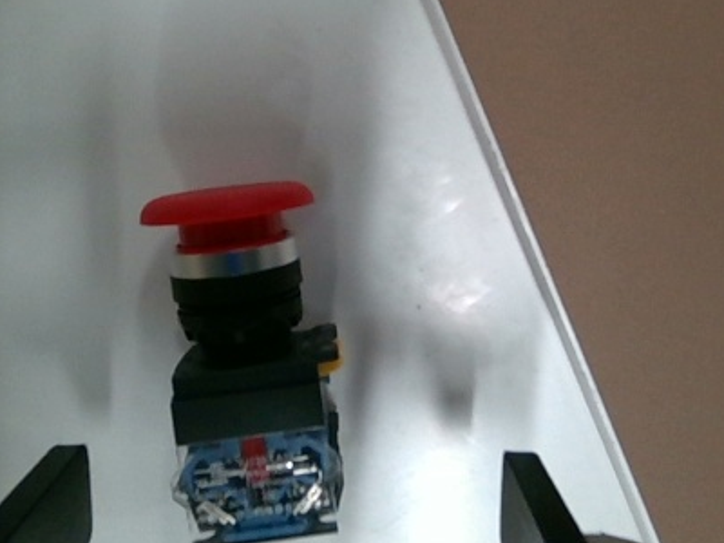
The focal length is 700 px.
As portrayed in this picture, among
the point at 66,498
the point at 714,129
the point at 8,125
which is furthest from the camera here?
the point at 714,129

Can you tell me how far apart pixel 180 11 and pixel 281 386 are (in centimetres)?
9.5

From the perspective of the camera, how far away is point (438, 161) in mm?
178

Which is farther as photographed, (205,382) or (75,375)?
(75,375)

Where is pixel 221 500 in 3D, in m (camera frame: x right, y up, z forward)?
(-0.031, -0.050, 0.156)

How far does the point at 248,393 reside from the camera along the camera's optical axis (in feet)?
0.501

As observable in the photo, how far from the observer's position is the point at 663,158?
0.200m

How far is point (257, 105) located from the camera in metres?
0.173

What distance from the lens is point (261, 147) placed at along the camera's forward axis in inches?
6.88

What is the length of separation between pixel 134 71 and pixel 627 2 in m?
0.136

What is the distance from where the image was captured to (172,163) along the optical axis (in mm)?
175

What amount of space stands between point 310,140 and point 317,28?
1.10 inches

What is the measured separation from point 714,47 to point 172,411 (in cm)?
17.4

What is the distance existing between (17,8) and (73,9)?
0.014 metres

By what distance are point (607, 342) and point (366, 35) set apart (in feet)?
0.369

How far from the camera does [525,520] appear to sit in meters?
0.131

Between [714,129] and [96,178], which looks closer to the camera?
[96,178]

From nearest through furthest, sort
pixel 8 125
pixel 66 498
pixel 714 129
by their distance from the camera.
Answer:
pixel 66 498
pixel 8 125
pixel 714 129

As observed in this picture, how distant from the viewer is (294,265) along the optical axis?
0.159m

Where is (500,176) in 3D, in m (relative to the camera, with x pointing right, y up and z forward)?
(0.037, 0.025, 0.185)

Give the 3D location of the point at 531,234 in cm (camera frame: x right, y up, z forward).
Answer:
(4.4, 1.0, 18.2)

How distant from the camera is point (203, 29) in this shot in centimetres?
16.9

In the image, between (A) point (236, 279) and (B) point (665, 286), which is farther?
(B) point (665, 286)
